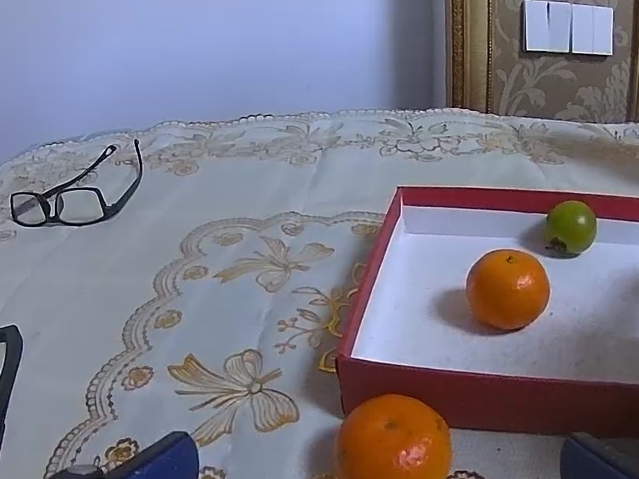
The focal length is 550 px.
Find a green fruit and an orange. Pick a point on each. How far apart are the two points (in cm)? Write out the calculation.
Green fruit: at (570, 227), depth ≈ 33.3 cm
Orange: at (393, 454), depth ≈ 18.6 cm
Gap in the image plane ≈ 15.3 cm
Depth gap = 33.3 - 18.6 = 14.7 cm
Distance = √(gap in the image plane² + depth gap²) = √(15.3² + 14.7²) = 21.2 cm
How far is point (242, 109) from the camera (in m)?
0.927
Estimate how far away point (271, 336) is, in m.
0.289
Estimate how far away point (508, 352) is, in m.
0.271
